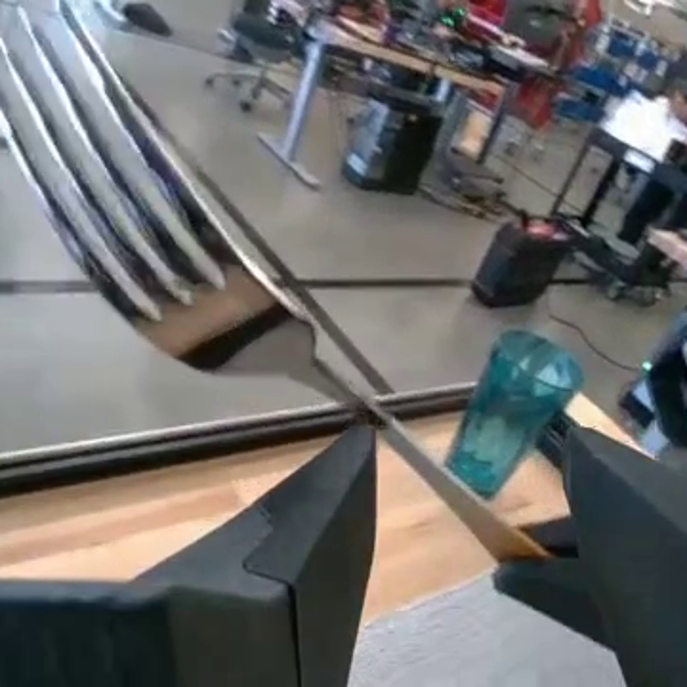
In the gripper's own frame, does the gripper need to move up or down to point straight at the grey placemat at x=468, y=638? down
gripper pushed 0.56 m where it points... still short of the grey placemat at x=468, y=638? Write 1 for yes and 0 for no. 0
